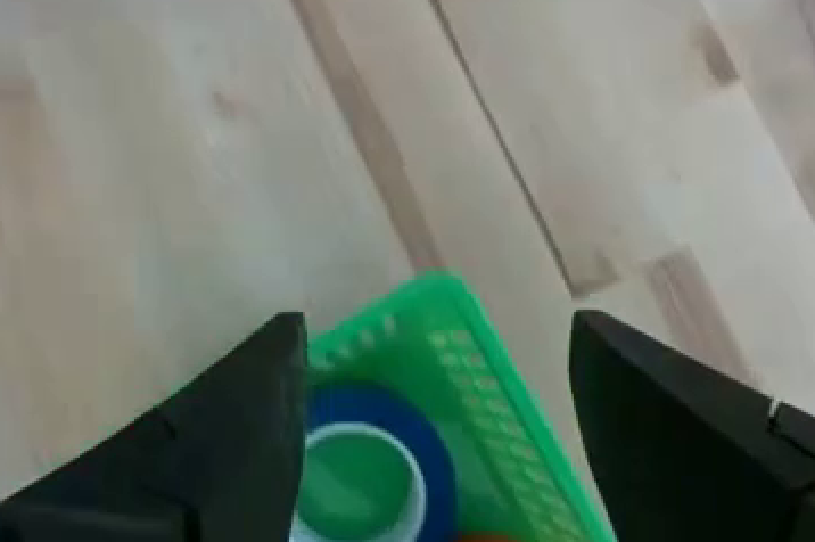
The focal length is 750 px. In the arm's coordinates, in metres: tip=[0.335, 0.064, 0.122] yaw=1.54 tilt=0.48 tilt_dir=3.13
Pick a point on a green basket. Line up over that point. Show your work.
Green basket: at (417, 345)
Going straight down, the gripper lands at: (423, 333)
Offset right in the picture ~ -0.002 m
Offset up in the picture ~ -0.004 m
Picture right, in the arm's axes = (cos(yaw), sin(yaw)) = (cos(1.54), sin(1.54)) = (0.031, 1.000)
Picture up, in the arm's axes = (-sin(yaw), cos(yaw)) = (-1.000, 0.031)
Move = offset right * picture right + offset up * picture up = -0.002 * (0.031, 1.000) + (-0.004) * (-1.000, 0.031) = (0.004, -0.002) m
New position = tip + move = (0.335, 0.064) + (0.004, -0.002) = (0.339, 0.062) m
Distance to move = sqrt(0.004**2 + (-0.002)**2) = 0.004 m
Lined up before the move (within 0.02 m)? 0.004 < 0.02, so yes
